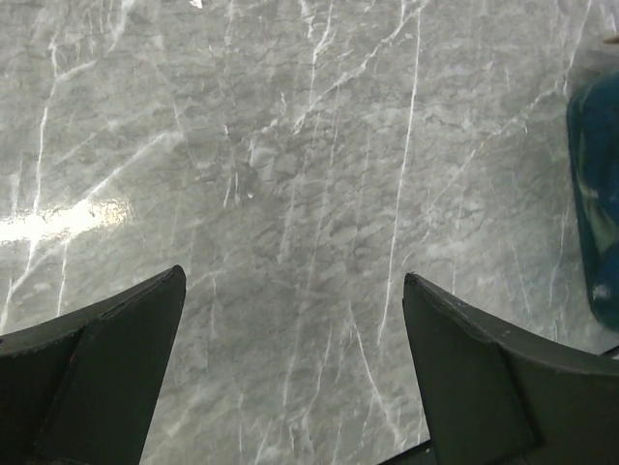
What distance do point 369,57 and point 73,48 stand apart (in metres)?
0.245

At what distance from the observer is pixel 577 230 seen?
0.450 metres

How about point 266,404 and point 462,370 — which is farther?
point 266,404

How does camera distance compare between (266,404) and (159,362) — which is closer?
(159,362)

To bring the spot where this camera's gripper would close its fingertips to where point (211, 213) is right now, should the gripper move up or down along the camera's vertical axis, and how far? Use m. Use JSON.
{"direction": "up", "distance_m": 0.034}

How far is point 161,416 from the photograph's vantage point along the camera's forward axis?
274mm

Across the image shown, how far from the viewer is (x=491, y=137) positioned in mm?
406

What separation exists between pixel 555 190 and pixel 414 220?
20.6cm

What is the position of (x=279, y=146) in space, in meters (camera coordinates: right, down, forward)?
(-0.024, -0.074, 0.318)

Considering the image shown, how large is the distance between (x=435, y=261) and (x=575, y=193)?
0.224 metres

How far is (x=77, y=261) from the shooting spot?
260 millimetres

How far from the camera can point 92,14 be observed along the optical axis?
27.2 centimetres

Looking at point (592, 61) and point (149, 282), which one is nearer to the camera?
point (149, 282)

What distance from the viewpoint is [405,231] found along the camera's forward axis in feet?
1.180

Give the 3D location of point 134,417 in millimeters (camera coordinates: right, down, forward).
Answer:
(-50, 53, 109)

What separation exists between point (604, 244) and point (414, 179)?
0.843 feet

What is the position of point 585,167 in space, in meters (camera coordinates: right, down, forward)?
(0.323, -0.079, 0.436)

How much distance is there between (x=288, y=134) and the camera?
322 mm

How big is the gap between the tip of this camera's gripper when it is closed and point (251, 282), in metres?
0.161

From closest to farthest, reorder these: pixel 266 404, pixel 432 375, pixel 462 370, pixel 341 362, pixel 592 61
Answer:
pixel 462 370, pixel 432 375, pixel 266 404, pixel 341 362, pixel 592 61

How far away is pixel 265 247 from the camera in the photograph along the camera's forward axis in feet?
1.014

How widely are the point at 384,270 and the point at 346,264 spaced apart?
0.039 meters

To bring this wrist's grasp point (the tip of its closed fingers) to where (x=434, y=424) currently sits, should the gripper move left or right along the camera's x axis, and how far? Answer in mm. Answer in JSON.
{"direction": "right", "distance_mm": 44}

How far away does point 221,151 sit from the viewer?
0.985 feet

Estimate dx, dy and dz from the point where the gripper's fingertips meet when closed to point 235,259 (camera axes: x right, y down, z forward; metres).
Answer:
(-0.051, 0.001, 0.151)

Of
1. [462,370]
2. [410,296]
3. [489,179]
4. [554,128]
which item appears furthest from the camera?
[554,128]

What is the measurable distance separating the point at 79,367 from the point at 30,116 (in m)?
0.247
